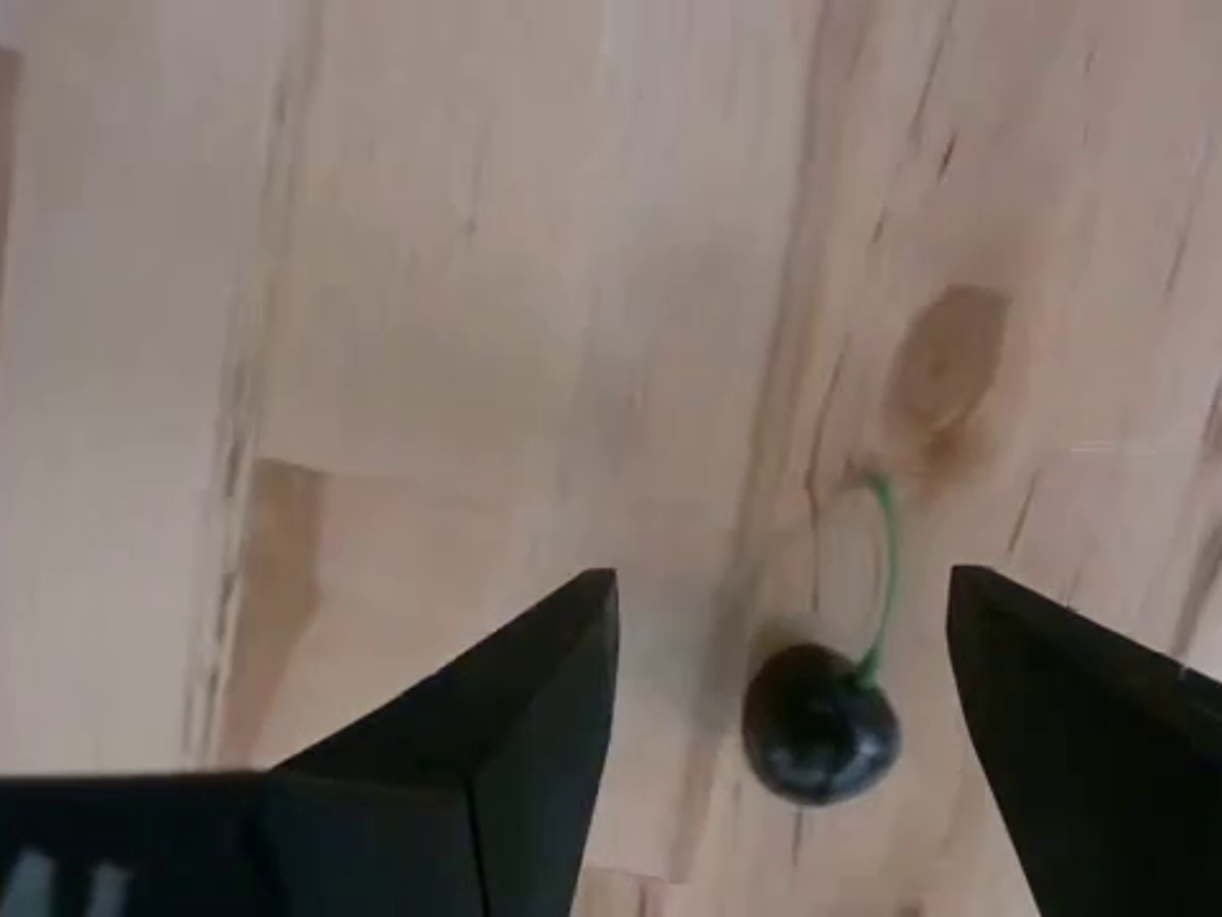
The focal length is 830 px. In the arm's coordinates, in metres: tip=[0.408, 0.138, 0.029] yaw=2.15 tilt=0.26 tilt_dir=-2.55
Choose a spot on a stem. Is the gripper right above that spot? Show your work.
Stem: pixel (879, 482)
Where the gripper would land: (782, 548)
Error right in the image ~ 0.016 m
Error up in the image ~ 0.012 m
Image right, in the arm's axes = (cos(yaw), sin(yaw)) = (cos(2.15), sin(2.15)) = (-0.547, 0.837)
Image up, in the arm's axes = (-sin(yaw), cos(yaw)) = (-0.837, -0.547)
Move = error right * image right + error up * image up = 0.016 * (-0.547, 0.837) + 0.012 * (-0.837, -0.547) = (-0.019, 0.007) m
Goal = tip + move = (0.408, 0.138) + (-0.019, 0.007) = (0.389, 0.145) m
Distance to move = sqrt((-0.019)**2 + 0.007**2) = 0.02025 m
Lined up (within 0.02 m)? 0.02025 >= 0.02, so no
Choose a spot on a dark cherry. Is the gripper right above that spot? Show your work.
Dark cherry: pixel (821, 722)
Where the gripper would land: (782, 548)
Error right in the image ~ 0.006 m
Error up in the image ~ -0.029 m
Image right, in the arm's axes = (cos(yaw), sin(yaw)) = (cos(2.15), sin(2.15)) = (-0.547, 0.837)
Image up, in the arm's axes = (-sin(yaw), cos(yaw)) = (-0.837, -0.547)
Move = error right * image right + error up * image up = 0.006 * (-0.547, 0.837) + (-0.029) * (-0.837, -0.547) = (0.021, 0.021) m
Goal = tip + move = (0.408, 0.138) + (0.021, 0.021) = (0.429, 0.159) m
Distance to move = sqrt(0.021**2 + 0.021**2) = 0.030 m
Lined up (within 0.02 m)? 0.030 >= 0.02, so no
